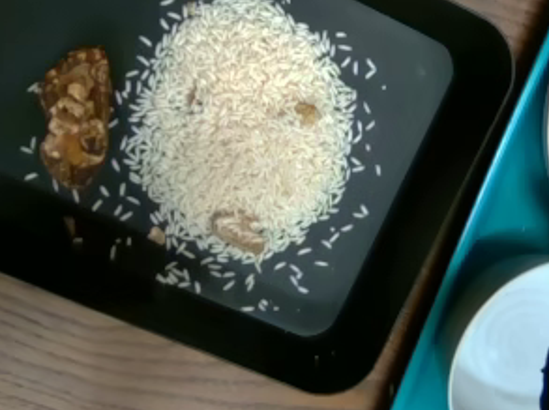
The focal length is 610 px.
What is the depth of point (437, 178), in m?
0.300
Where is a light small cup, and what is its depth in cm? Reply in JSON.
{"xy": [540, 300], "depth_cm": 31.6}
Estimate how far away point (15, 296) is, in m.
0.300
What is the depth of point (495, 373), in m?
0.321
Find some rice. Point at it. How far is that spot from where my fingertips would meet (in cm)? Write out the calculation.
Where the fingertips would meet: at (250, 359), depth ≈ 9.5 cm
Rice: at (227, 154), depth ≈ 29.1 cm
Ahead = object depth - fingertip depth = 29.1 - 9.5 = 19.6 cm
Right of the fingertips ≈ -1.3 cm
Down from the fingertips ≈ -2.9 cm
Straight-line distance = √(ahead² + right² + down²) = √(19.6² + (-1.3)² + (-2.9)²) = 19.9 cm
